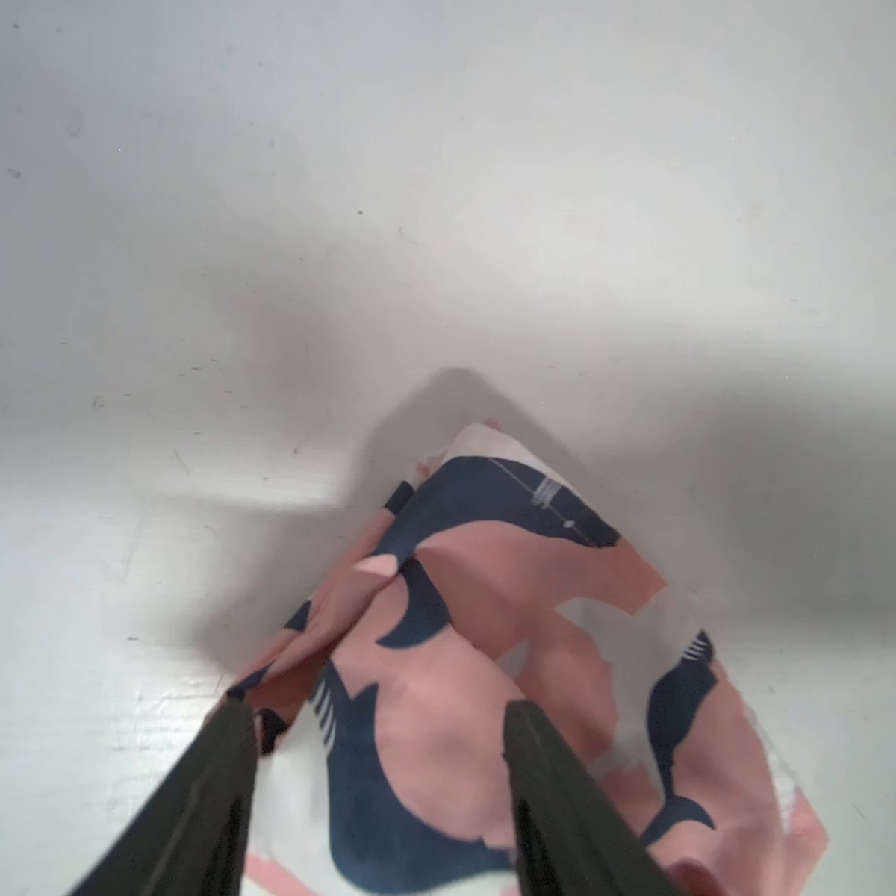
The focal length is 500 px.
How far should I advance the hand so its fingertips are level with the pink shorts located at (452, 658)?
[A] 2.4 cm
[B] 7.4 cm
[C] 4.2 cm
C
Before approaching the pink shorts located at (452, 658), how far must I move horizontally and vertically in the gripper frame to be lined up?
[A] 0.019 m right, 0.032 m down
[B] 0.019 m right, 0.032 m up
A
